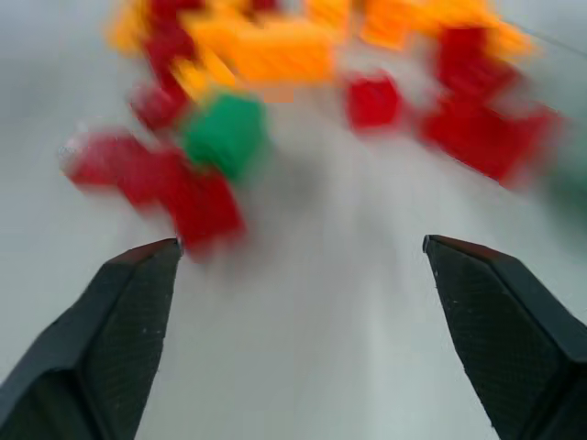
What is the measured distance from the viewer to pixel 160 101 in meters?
0.201

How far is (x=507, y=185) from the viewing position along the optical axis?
0.182m

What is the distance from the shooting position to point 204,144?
0.531ft

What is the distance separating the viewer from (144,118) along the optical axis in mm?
198

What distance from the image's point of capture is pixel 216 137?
161 millimetres

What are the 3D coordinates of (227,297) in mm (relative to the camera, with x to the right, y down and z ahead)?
(-27, 34, 156)

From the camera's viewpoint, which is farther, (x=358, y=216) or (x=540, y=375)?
(x=358, y=216)

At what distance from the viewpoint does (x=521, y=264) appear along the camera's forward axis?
7.4 centimetres

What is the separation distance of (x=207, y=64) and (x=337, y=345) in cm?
17.1

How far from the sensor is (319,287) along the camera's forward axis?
0.158 m

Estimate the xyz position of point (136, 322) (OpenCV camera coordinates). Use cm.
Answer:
(-3.0, 2.0, 7.1)

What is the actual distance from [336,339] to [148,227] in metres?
0.102

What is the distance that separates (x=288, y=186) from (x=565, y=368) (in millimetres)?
143

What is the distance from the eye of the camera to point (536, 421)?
6.2 centimetres

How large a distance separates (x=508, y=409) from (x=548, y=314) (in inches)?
0.79

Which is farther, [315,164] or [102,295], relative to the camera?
[315,164]

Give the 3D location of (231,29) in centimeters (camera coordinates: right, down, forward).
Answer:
(-3.3, -10.8, 20.5)

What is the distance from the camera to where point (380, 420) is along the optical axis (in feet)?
0.421

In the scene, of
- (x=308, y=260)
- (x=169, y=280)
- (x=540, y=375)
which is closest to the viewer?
(x=540, y=375)

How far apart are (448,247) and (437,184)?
0.351ft

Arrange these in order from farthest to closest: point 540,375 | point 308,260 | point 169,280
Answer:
1. point 308,260
2. point 169,280
3. point 540,375

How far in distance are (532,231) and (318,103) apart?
0.134 m
